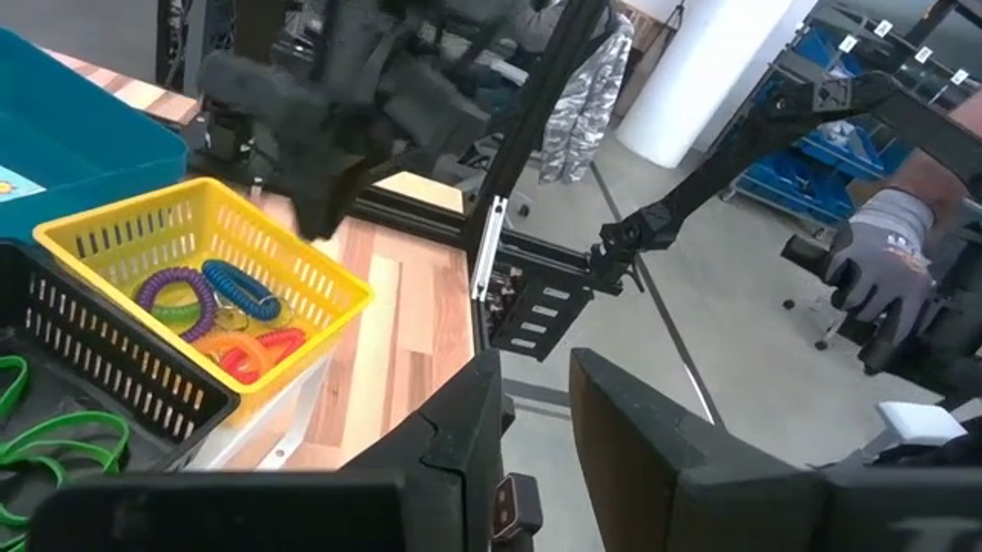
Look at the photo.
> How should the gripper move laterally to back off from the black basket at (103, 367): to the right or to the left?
right
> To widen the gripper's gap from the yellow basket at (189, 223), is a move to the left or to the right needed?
right
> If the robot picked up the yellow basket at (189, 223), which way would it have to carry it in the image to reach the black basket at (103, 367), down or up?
down
